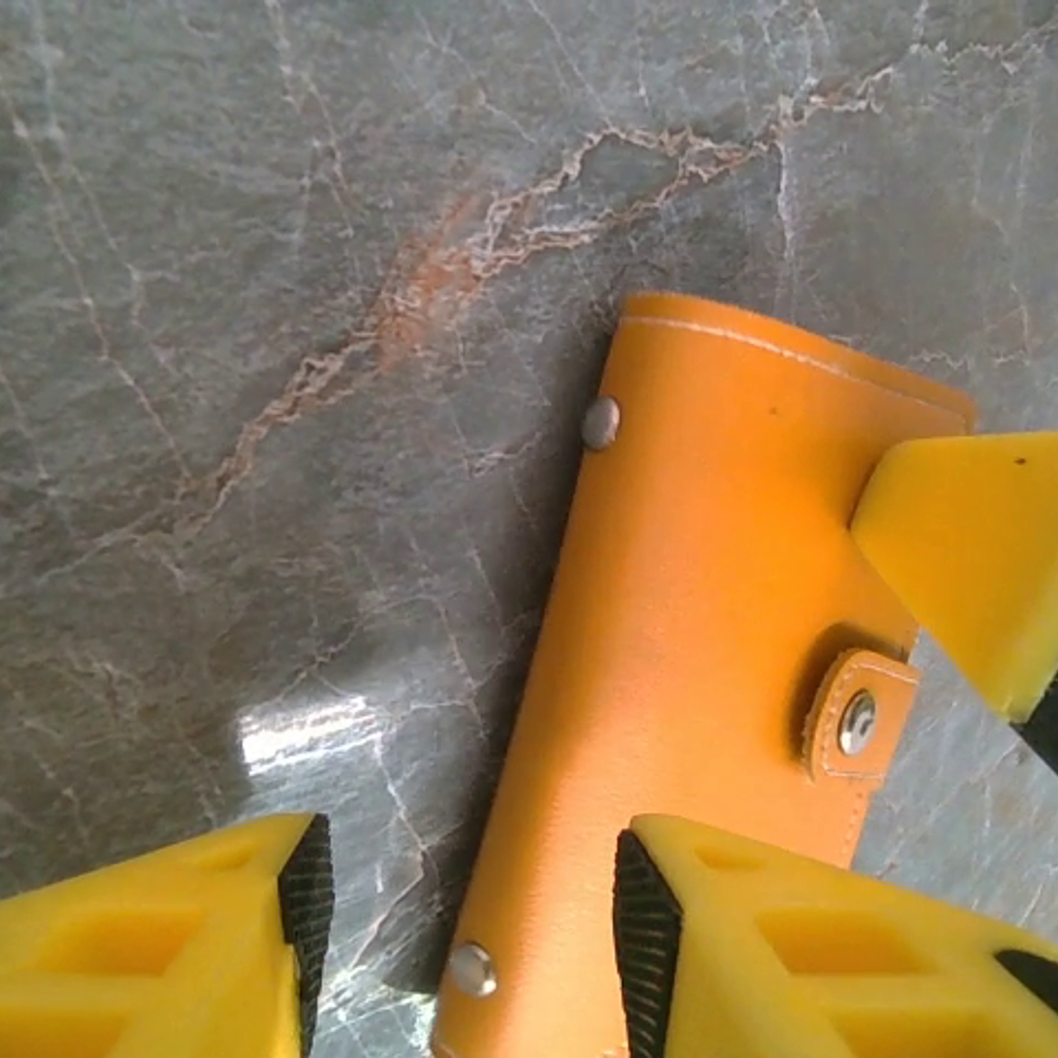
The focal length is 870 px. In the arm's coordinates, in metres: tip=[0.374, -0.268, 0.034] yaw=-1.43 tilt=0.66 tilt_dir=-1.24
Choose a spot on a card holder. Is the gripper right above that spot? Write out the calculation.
Card holder: at (715, 664)
Going straight down, the gripper lands at: (376, 767)
Gap right in the image ≈ 0.041 m
Gap up in the image ≈ 0.009 m
Image right, in the arm's axes = (cos(yaw), sin(yaw)) = (cos(-1.43), sin(-1.43)) = (0.140, -0.990)
Image up, in the arm's axes = (-sin(yaw), cos(yaw)) = (0.990, 0.140)
Move = gap right × image right + gap up × image up = 0.041 × (0.140, -0.990) + 0.009 × (0.990, 0.140) = (0.015, -0.039) m
New position = tip + move = (0.374, -0.268) + (0.015, -0.039) = (0.389, -0.307) m
Length of the move = √(0.015² + (-0.039)²) = 0.042 m
Lined up (within 0.02 m)? 0.042 ≥ 0.02, so no
